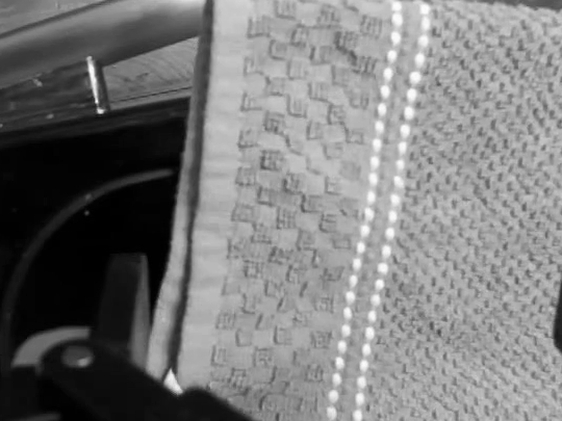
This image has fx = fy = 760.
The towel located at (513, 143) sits 25.0 cm from the camera.
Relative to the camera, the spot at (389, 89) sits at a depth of 23.8 cm.
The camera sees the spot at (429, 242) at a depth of 25.0 cm.
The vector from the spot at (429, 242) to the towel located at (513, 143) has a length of 4.1 cm.
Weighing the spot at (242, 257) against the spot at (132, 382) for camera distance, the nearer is the spot at (132, 382).
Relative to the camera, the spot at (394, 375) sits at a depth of 25.3 cm.
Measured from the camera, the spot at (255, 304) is 23.5 cm away.
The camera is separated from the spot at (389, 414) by 25.4 cm.
